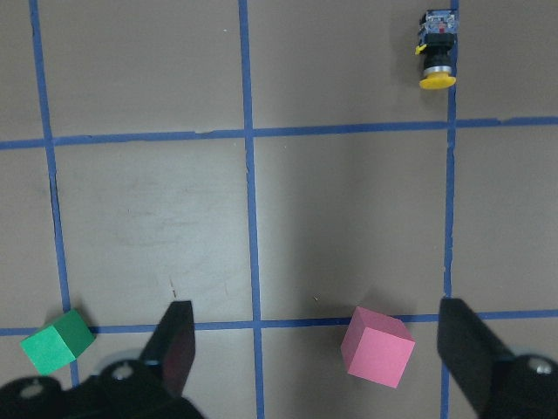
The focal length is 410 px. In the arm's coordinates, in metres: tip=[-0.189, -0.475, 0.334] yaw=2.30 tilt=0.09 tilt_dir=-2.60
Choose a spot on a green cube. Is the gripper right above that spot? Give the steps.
Green cube: at (61, 340)
Going straight down, the gripper lands at: (297, 208)
Error right in the image ≈ -0.277 m
Error up in the image ≈ -0.147 m
Image right, in the arm's axes = (cos(yaw), sin(yaw)) = (cos(2.30), sin(2.30)) = (-0.666, 0.746)
Image up, in the arm's axes = (-sin(yaw), cos(yaw)) = (-0.746, -0.666)
Move = error right · image right + error up · image up = -0.277 · (-0.666, 0.746) + (-0.147) · (-0.746, -0.666) = (0.294, -0.109) m
Target = tip + move = (-0.189, -0.475) + (0.294, -0.109) = (0.105, -0.584) m
Distance to move = √(0.294² + (-0.109)²) = 0.314 m
Lined up (within 0.02 m)? 0.314 ≥ 0.02, so no
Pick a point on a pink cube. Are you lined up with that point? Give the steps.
Pink cube: at (378, 344)
Going straight down, the gripper lands at: (297, 208)
Error right in the image ≈ 0.087 m
Error up in the image ≈ -0.146 m
Image right, in the arm's axes = (cos(yaw), sin(yaw)) = (cos(2.30), sin(2.30)) = (-0.666, 0.746)
Image up, in the arm's axes = (-sin(yaw), cos(yaw)) = (-0.746, -0.666)
Move = error right · image right + error up · image up = 0.087 · (-0.666, 0.746) + (-0.146) · (-0.746, -0.666) = (0.051, 0.162) m
Target = tip + move = (-0.189, -0.475) + (0.051, 0.162) = (-0.138, -0.313) m
Distance to move = √(0.051² + 0.162²) = 0.170 m
Lined up (within 0.02 m)? 0.170 ≥ 0.02, so no
